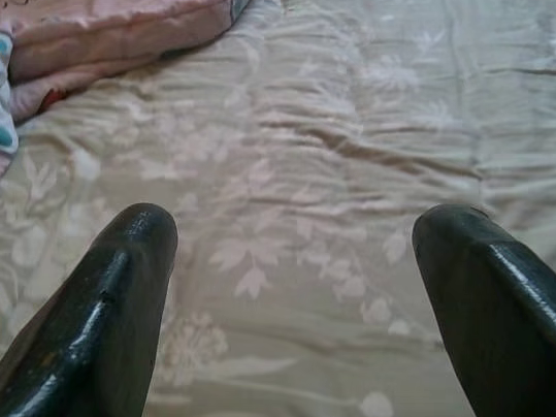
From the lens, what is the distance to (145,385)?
8.2 centimetres

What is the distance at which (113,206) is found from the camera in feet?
1.44

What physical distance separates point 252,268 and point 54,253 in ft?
0.65

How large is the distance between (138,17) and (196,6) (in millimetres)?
89

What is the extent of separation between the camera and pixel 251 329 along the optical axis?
1.124 feet

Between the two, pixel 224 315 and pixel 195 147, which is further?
pixel 195 147

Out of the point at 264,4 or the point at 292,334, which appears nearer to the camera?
the point at 292,334

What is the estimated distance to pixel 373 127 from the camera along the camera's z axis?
50.4 cm

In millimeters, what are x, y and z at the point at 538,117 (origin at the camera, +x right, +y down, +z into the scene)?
(311, -109, 497)

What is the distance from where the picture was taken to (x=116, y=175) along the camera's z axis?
469mm

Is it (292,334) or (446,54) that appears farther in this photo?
(446,54)

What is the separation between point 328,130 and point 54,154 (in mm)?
336

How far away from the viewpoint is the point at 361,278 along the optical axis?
1.212 feet

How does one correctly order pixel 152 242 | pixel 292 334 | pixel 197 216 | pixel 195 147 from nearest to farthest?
pixel 152 242 < pixel 292 334 < pixel 197 216 < pixel 195 147

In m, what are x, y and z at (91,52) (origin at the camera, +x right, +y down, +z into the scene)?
(-0.268, -0.224, 0.577)

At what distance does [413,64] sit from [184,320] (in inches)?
18.39

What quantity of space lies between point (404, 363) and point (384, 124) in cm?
29.2

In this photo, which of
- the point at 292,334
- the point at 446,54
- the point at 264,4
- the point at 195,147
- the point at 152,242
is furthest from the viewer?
the point at 264,4

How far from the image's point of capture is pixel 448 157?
0.46 meters

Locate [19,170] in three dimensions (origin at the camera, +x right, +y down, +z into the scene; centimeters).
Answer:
(-30.8, -4.5, 47.6)

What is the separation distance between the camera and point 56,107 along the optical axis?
0.55m

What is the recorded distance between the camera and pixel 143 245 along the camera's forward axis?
80mm

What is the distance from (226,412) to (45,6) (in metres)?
0.78
